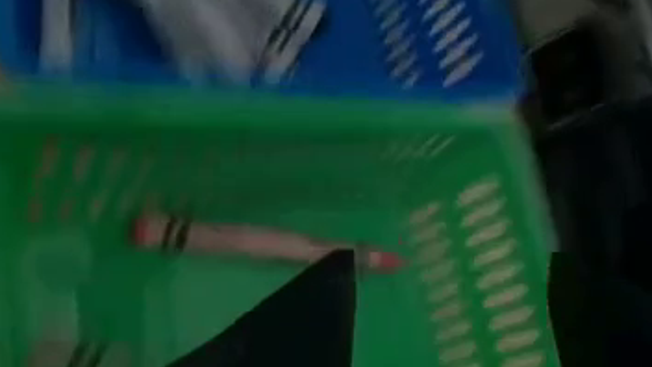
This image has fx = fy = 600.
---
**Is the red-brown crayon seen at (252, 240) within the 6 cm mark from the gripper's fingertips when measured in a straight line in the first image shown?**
Nope.

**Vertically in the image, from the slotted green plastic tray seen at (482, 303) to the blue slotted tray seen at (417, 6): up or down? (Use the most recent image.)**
up

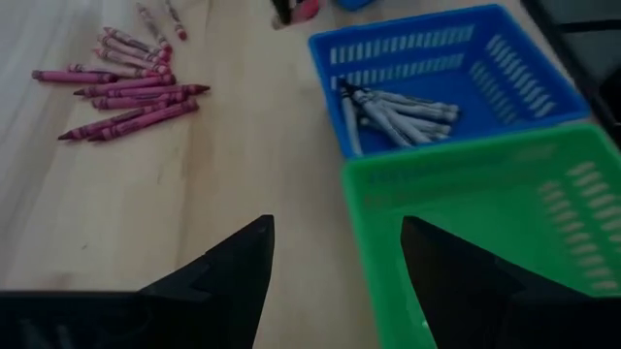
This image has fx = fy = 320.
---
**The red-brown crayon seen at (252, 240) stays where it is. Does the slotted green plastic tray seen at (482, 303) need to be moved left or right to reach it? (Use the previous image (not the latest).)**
left

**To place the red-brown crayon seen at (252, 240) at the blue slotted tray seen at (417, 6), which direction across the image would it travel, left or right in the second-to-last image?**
right

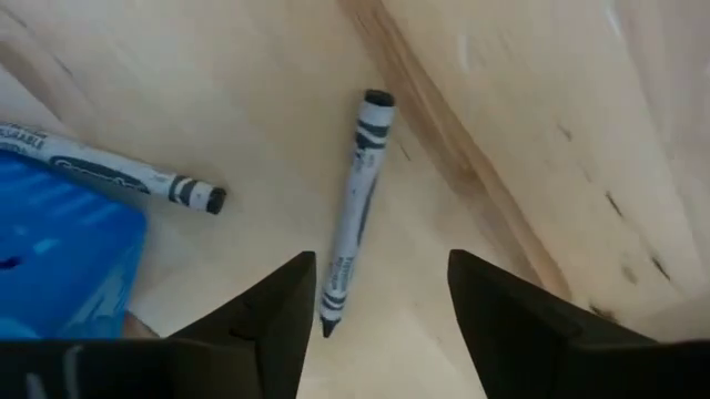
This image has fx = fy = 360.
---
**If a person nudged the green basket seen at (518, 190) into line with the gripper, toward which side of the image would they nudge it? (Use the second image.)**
left

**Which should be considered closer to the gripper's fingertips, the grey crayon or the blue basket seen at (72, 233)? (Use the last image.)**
grey crayon

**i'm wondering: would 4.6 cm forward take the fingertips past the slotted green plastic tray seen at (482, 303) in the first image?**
Nope.

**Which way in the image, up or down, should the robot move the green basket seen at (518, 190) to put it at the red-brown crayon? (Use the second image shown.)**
up

